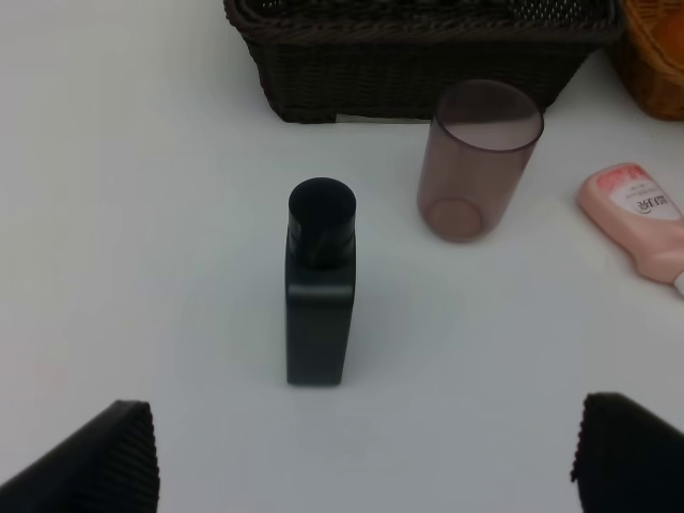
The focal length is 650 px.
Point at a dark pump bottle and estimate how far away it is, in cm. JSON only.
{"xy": [322, 239], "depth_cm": 27.9}
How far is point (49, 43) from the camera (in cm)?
56.9
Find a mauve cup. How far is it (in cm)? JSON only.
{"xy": [487, 125], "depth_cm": 41.6}
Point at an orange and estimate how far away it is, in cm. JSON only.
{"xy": [668, 32], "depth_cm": 58.8}
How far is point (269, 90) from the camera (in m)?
0.509
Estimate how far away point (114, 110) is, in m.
0.526
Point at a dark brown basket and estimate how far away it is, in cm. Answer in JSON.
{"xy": [331, 58], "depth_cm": 46.6}
